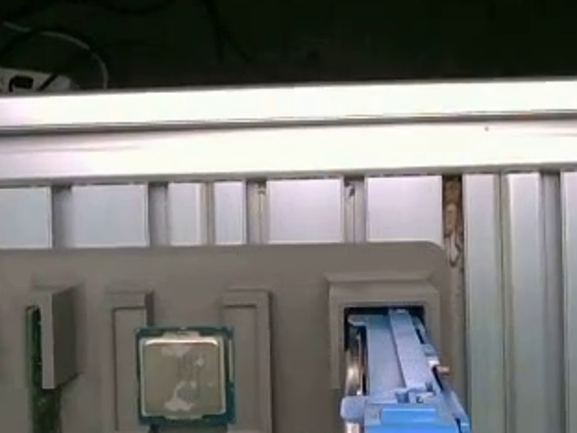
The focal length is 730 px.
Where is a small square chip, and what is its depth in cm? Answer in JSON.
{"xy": [187, 385], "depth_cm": 27.8}
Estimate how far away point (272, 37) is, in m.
1.134
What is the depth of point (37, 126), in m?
0.298
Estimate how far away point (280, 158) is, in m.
0.300
